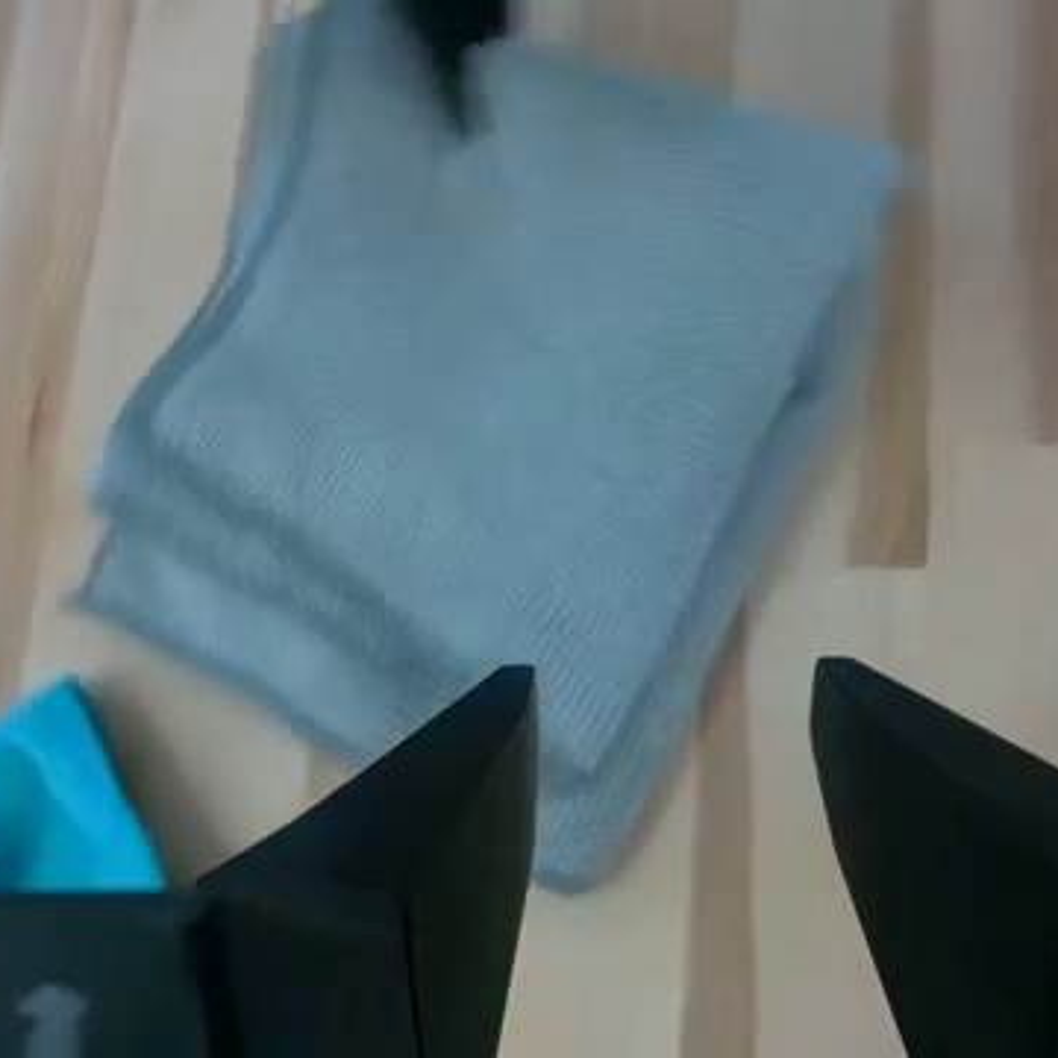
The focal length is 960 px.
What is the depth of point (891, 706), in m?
0.09
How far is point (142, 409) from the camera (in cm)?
24.3
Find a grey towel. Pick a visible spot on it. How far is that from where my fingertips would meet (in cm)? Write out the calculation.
Where the fingertips would meet: pixel (670, 705), depth ≈ 11.0 cm
Grey towel: pixel (471, 424), depth ≈ 21.9 cm
Ahead = object depth − fingertip depth = 21.9 − 11.0 = 10.9 cm
Right of the fingertips ≈ -3.5 cm
Down from the fingertips ≈ -4.5 cm
Total distance = √(ahead² + right² + down²) = √(10.9² + (-3.5)² + (-4.5)²) = 12.3 cm
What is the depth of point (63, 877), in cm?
22.1
